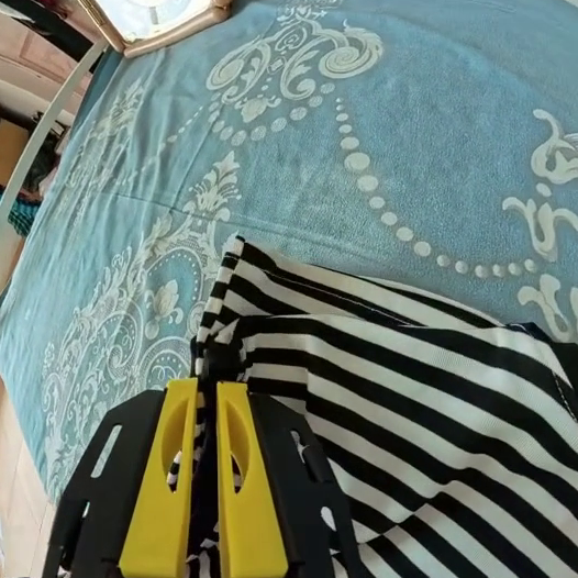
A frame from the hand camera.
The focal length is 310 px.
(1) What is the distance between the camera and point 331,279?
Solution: roughly 197 millimeters
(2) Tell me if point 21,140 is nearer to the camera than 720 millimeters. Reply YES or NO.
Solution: NO
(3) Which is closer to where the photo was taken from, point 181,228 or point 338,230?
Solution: point 338,230
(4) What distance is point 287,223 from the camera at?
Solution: roughly 246 millimeters
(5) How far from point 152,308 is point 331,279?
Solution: roughly 178 millimeters
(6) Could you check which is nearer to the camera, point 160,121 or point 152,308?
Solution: point 152,308
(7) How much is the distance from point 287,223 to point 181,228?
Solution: roughly 118 millimeters
